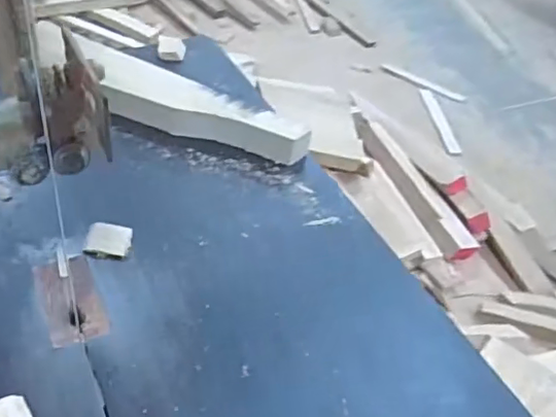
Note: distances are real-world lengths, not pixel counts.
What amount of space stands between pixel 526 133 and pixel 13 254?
1.932m

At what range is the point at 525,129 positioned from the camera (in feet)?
7.174

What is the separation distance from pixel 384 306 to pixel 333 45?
2.020m

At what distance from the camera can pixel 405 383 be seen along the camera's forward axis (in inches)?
22.19

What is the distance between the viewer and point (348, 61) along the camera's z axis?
2.447 m

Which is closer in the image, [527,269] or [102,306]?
[102,306]

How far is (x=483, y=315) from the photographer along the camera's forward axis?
61.10 inches

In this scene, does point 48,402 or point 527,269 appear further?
point 527,269

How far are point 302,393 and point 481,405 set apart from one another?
0.509ft

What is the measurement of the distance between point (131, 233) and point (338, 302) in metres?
0.231

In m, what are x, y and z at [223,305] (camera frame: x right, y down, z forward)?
(-0.056, 0.097, 0.589)

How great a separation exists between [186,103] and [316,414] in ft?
1.402

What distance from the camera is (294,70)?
7.892 ft

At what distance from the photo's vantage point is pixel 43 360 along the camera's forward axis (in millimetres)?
507

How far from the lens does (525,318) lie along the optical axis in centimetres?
152.0

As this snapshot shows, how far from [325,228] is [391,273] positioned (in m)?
0.086

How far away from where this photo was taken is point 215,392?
514mm

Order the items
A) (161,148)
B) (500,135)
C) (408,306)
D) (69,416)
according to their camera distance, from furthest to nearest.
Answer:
1. (500,135)
2. (161,148)
3. (408,306)
4. (69,416)

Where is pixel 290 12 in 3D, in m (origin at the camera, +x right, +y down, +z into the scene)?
(0.031, -0.806, 2.574)

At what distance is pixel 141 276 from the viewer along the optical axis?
1.964 ft

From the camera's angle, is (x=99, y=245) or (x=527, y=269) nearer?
(x=99, y=245)

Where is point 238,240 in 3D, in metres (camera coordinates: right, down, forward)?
(-0.047, 0.036, 0.659)

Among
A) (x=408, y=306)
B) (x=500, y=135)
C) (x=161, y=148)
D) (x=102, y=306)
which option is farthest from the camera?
(x=500, y=135)
